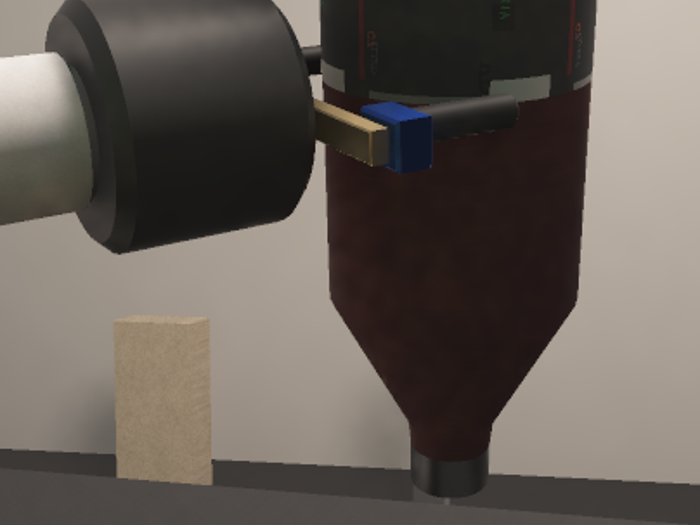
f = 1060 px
Q: Quick one: depth of the bottle at (x=460, y=14)?
A: 0.300 m
Q: The spot at (x=425, y=480): less than 0.9 m from camera?
A: yes
Q: Along the viewing direction, how far away is the spot at (x=92, y=508)?
A: 0.901 m
Q: Of the spot at (x=496, y=387) and the spot at (x=187, y=515), which lies nearer to the camera?
A: the spot at (x=496, y=387)
Q: What's the camera's distance to the spot at (x=354, y=309)?
A: 0.353 m
